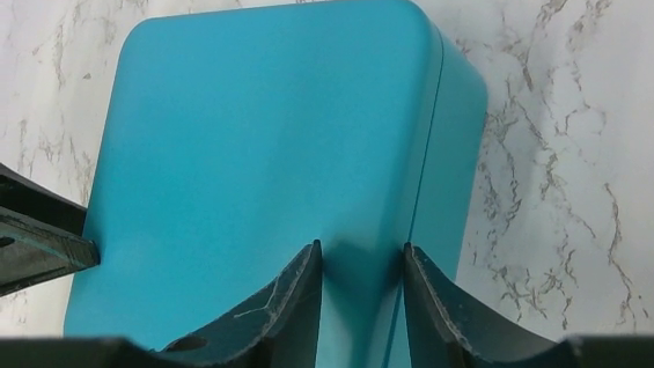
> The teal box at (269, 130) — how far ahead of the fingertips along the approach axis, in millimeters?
52
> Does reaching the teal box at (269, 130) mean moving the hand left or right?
left
